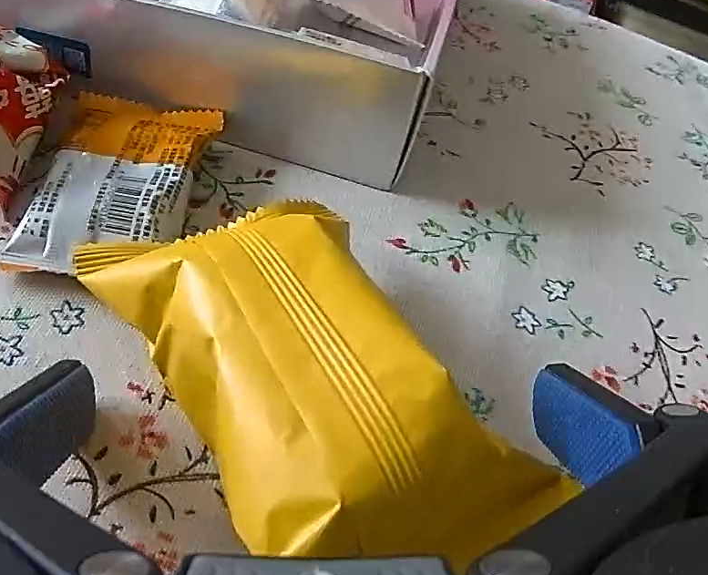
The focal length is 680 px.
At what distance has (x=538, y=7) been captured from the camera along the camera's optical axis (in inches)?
13.77

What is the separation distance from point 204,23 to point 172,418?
0.376ft

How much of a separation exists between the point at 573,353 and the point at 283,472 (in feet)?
0.372

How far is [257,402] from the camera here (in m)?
0.115

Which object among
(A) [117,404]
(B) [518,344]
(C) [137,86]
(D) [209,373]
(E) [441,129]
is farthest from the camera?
(E) [441,129]

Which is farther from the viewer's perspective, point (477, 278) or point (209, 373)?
point (477, 278)

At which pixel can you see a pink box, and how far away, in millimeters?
(138,32), 194 millimeters

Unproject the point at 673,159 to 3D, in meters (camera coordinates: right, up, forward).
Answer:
(0.143, 0.054, 0.274)

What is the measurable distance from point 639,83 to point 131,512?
11.89 inches

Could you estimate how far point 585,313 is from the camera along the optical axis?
202mm

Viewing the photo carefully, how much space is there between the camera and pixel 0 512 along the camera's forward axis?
62mm

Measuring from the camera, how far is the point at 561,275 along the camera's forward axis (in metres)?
0.211

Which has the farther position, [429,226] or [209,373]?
[429,226]

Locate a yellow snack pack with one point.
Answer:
(311,378)

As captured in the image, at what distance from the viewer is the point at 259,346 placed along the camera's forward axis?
12.3cm

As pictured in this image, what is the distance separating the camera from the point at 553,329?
0.640 ft

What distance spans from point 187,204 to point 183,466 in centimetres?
8.5

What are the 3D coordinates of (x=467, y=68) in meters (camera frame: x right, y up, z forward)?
(0.051, 0.095, 0.286)

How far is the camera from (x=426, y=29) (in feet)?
0.963
